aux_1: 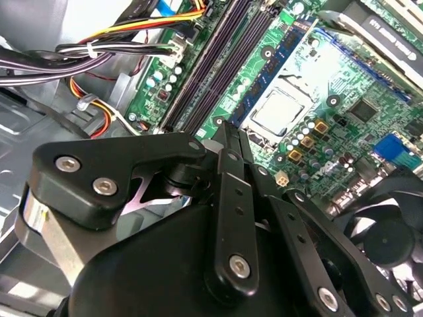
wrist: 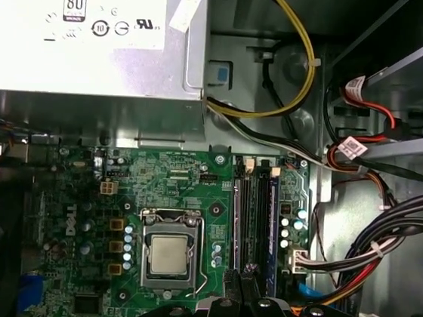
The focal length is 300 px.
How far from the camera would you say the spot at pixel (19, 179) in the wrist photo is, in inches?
8.1
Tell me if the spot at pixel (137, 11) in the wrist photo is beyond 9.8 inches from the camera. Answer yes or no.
No
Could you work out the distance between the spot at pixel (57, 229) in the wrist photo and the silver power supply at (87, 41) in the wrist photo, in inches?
7.5
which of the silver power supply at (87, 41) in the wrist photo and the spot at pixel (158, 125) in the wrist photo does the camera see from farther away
spot at pixel (158, 125) in the wrist photo
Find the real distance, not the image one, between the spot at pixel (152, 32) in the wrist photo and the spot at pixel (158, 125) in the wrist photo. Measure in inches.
3.0
